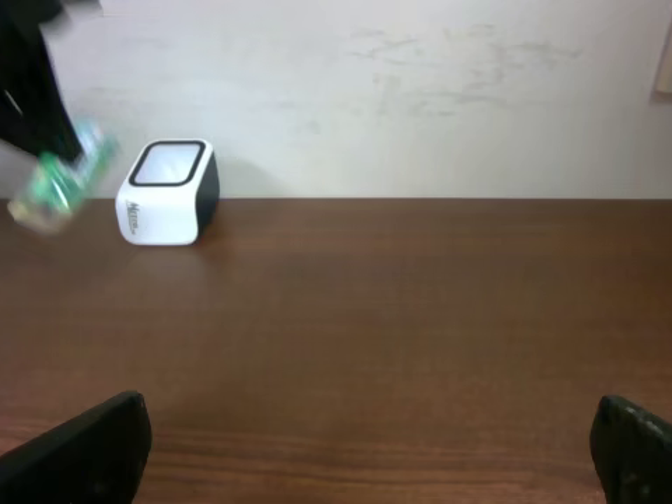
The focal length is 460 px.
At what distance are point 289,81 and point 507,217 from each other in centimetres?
32.0

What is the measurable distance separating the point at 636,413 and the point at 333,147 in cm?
55.1

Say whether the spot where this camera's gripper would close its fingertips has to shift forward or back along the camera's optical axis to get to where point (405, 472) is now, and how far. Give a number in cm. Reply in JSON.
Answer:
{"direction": "forward", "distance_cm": 17.0}

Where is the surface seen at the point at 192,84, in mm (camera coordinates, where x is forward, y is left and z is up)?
(581, 178, 210)

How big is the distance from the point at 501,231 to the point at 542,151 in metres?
0.14

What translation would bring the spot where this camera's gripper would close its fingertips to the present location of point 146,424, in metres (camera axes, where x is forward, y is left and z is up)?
(0.004, 0.047, -0.002)

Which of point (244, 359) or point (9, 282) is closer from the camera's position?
point (244, 359)

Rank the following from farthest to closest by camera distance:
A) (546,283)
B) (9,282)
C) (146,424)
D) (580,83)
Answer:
(580,83)
(9,282)
(546,283)
(146,424)

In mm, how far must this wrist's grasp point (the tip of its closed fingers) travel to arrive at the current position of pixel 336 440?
211

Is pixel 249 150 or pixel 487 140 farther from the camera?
pixel 249 150

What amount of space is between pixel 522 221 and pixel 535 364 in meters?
0.25

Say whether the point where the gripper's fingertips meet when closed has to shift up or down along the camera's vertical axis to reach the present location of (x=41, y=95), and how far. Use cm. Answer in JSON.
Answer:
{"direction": "up", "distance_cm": 12.8}

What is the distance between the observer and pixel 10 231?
58.6 centimetres

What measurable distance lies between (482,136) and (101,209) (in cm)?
51.6

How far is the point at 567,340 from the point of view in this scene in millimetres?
354

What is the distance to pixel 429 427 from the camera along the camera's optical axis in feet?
0.96

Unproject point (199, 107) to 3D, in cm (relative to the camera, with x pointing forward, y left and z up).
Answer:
(59.4, 17.3, 18.6)

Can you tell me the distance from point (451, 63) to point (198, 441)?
0.48 meters

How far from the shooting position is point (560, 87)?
0.53 metres

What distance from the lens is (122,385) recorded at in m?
0.34

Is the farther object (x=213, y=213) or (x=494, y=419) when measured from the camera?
(x=213, y=213)

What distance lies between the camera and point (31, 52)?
0.883 ft

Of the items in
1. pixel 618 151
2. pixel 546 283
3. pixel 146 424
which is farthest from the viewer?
pixel 618 151

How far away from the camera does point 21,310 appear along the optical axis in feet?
1.43

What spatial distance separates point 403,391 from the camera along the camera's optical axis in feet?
1.05

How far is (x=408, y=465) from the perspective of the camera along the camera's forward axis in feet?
0.88

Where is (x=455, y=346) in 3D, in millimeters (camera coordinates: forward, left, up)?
(357, -96, -75)
